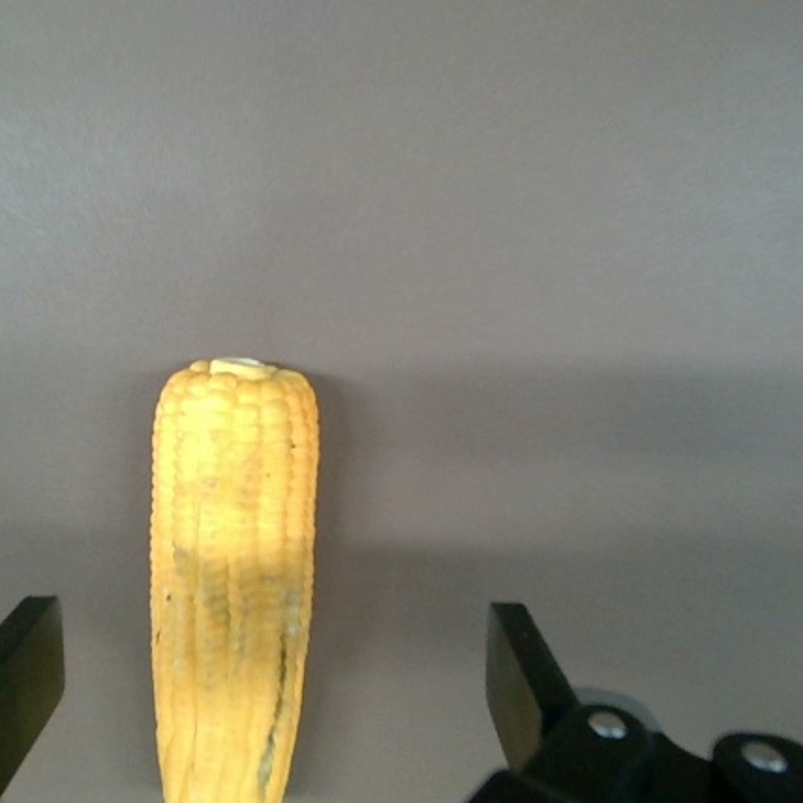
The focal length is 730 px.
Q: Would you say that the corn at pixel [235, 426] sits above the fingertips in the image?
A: yes
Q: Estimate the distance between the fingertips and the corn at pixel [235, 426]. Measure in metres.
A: 0.060 m
